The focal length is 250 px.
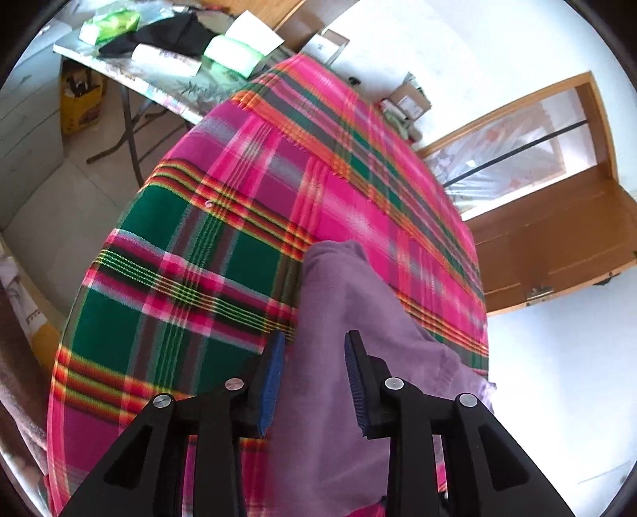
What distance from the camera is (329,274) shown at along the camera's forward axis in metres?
0.190

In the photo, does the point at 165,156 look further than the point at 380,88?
No

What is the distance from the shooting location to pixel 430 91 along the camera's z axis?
3.341 ft

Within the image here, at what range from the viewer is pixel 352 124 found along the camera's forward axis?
14.25 inches

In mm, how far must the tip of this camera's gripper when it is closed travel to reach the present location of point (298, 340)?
39

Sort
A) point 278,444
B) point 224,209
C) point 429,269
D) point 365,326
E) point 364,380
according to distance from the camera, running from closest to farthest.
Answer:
1. point 364,380
2. point 278,444
3. point 224,209
4. point 365,326
5. point 429,269

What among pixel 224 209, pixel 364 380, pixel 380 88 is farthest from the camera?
pixel 380 88

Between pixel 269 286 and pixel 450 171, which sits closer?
pixel 269 286

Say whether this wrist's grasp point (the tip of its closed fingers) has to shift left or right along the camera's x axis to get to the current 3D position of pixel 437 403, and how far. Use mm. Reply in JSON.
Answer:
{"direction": "right", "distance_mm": 43}

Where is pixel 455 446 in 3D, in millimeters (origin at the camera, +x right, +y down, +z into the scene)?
(44, 56, 57)

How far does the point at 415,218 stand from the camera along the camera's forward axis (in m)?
0.401

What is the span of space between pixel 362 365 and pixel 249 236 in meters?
0.127

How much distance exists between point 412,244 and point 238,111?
0.983 ft

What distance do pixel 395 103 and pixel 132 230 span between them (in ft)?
4.535

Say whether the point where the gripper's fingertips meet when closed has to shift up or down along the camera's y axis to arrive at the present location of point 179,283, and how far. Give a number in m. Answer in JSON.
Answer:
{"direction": "up", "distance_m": 0.029}

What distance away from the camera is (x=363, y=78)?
1.081m

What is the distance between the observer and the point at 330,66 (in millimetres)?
1070

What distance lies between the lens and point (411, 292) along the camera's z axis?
316mm

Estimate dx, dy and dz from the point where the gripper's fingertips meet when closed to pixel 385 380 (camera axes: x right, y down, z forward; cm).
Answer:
(2.4, 0.3, -5.0)

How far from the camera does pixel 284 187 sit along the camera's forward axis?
217 mm

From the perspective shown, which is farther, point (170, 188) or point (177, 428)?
point (170, 188)

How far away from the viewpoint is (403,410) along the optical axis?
0.065m

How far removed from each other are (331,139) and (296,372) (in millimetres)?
286

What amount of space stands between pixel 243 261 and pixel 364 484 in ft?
0.681

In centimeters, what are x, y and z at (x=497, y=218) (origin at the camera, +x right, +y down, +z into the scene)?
(141.7, -43.1, 154.8)

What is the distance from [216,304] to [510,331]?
1702 mm

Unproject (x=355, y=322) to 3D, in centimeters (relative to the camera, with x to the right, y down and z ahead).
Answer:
(3.0, 3.9, 19.2)
